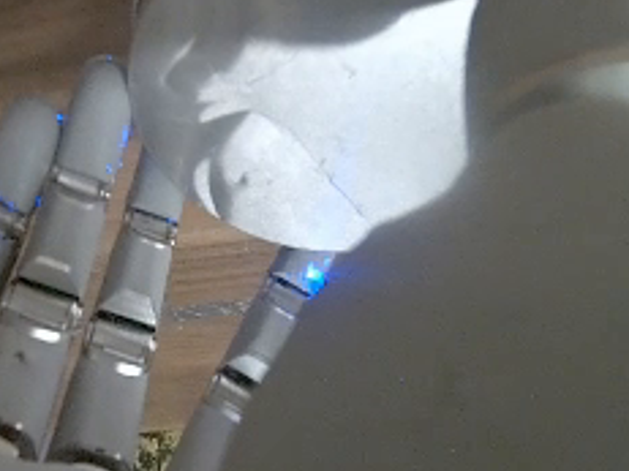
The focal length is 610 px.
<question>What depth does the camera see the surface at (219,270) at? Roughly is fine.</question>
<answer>34 cm</answer>
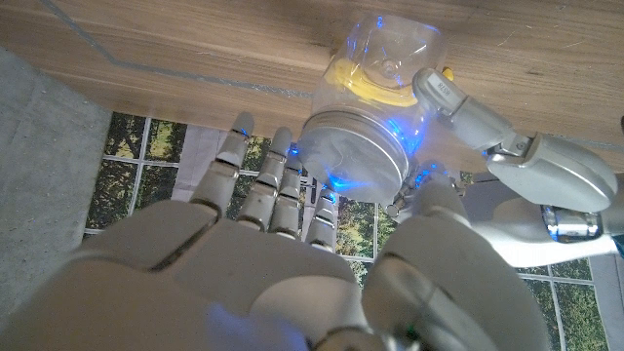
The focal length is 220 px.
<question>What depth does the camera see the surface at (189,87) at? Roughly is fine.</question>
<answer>45 cm</answer>
